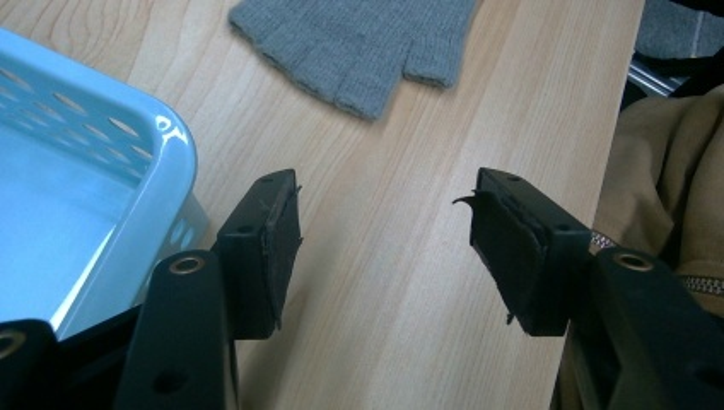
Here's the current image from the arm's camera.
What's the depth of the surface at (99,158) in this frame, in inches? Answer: Roughly 5.6 inches.
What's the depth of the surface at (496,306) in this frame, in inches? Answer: Roughly 7.0 inches.
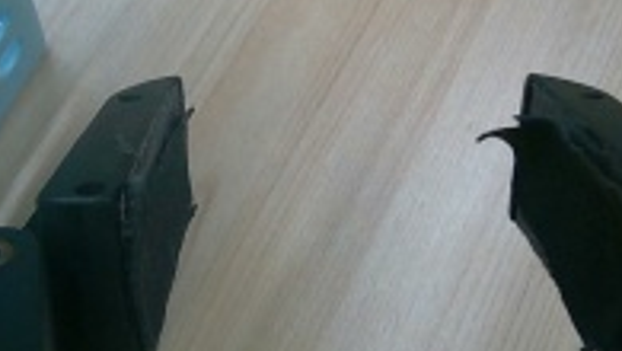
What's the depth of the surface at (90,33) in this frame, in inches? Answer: Roughly 6.8 inches.
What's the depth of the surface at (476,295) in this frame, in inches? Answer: Roughly 7.0 inches.
